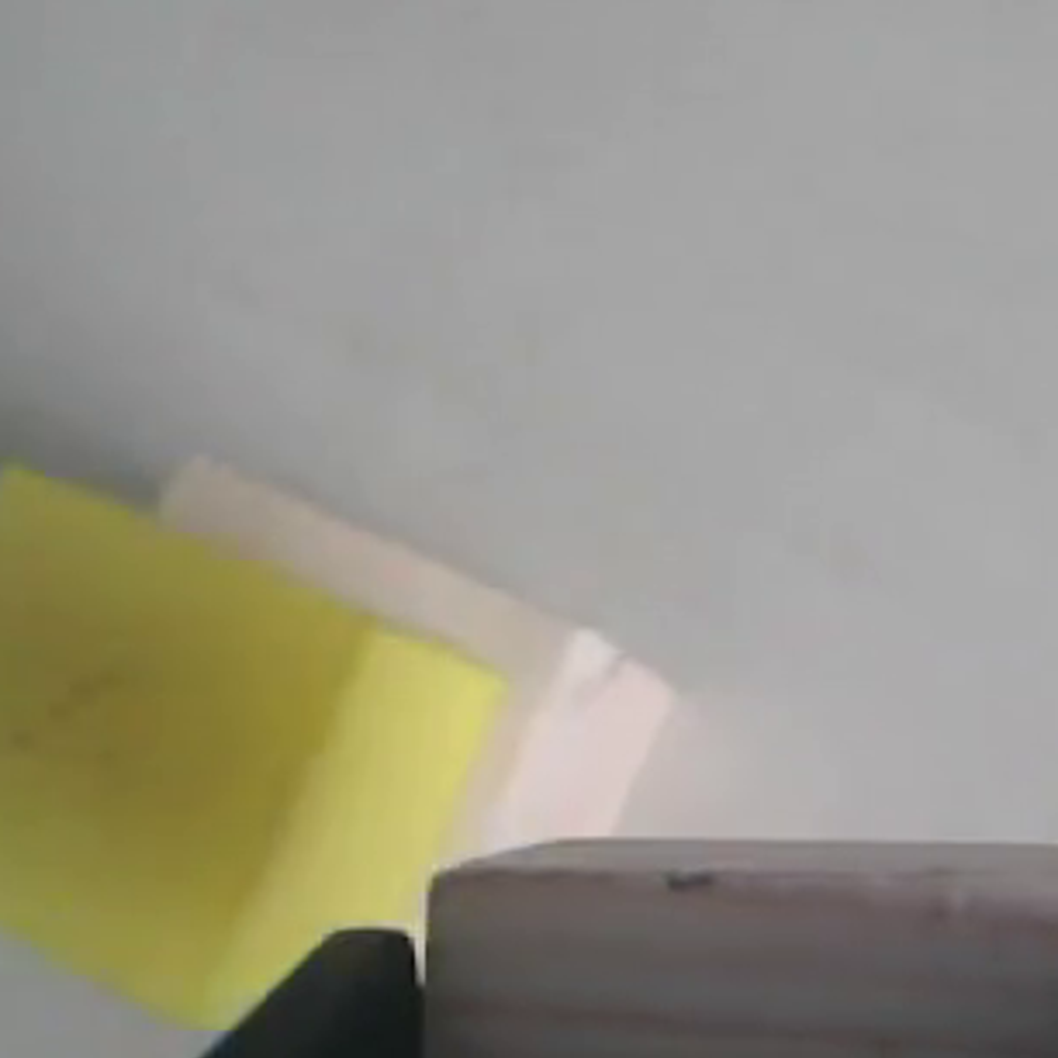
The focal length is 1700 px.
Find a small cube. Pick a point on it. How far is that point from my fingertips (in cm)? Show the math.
Where the fingertips would meet: at (780, 1053), depth ≈ 12.0 cm
Small cube: at (153, 762), depth ≈ 22.5 cm
Forward = object depth - fingertip depth = 22.5 - 12.0 = 10.5 cm
Right of the fingertips ≈ -8.1 cm
Down from the fingertips ≈ -0.9 cm
Straight-line distance = √(forward² + right² + down²) = √(10.5² + (-8.1)² + (-0.9)²) = 13.3 cm
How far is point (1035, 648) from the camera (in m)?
0.350
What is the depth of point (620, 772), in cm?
34.1
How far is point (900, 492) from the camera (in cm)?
36.1
